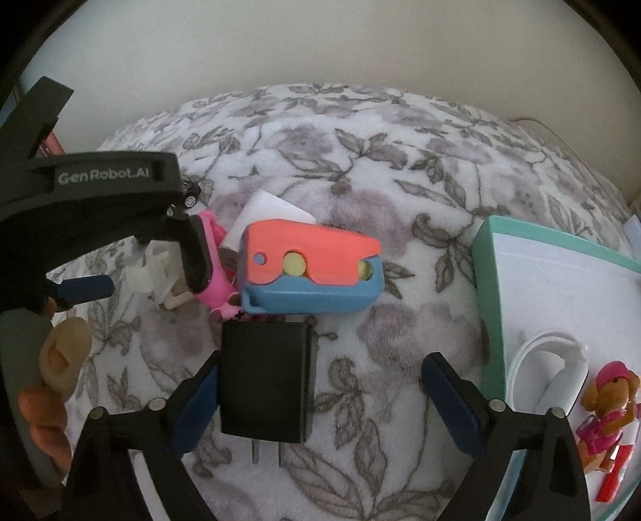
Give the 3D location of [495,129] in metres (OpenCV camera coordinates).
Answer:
(0.217, -0.195, 0.212)

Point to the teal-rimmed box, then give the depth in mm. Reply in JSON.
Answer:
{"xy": [487, 281], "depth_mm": 110}

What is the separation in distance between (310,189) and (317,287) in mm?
84

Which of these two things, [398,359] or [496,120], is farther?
[496,120]

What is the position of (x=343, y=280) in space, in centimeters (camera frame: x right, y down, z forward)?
(0.8, -0.1, 11.0)

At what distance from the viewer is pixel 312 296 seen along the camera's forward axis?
0.333 feet

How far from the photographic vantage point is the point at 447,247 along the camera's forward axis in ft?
0.465

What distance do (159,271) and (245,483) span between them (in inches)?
5.18

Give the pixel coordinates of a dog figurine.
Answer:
[609,405]

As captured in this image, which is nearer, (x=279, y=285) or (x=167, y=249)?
(x=279, y=285)

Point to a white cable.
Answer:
(549, 373)

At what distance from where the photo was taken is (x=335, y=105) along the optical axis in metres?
0.242

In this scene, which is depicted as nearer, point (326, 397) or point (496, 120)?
point (326, 397)

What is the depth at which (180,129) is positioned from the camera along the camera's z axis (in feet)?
0.919

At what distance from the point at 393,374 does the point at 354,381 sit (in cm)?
2.0

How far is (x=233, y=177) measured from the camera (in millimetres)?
189

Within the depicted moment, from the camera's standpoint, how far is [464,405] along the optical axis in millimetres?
67

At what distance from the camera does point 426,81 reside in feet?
0.838

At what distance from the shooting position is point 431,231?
143 mm

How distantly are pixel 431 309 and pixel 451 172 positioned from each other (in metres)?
0.124
